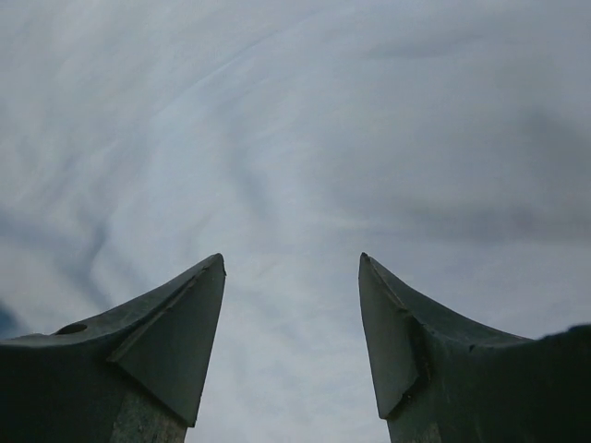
<question>Which is nearer in depth, the point at (36, 152) or the point at (392, 383)?</question>
<answer>the point at (392, 383)</answer>
<question>How far into the scene is the point at (133, 97), counting from the camera?</question>
<answer>235 mm</answer>
<question>How much farther from the viewer is the point at (229, 271) than the point at (425, 173)?</question>
<answer>44 mm</answer>
